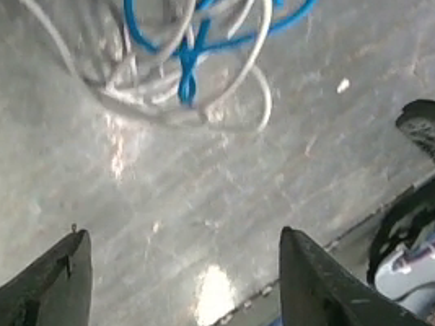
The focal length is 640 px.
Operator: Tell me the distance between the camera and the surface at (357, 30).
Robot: around 24.6 centimeters
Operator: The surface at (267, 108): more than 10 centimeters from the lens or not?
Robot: yes
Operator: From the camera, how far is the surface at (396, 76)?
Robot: around 30.1 centimeters
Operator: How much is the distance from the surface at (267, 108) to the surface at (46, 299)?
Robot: around 15.0 centimeters
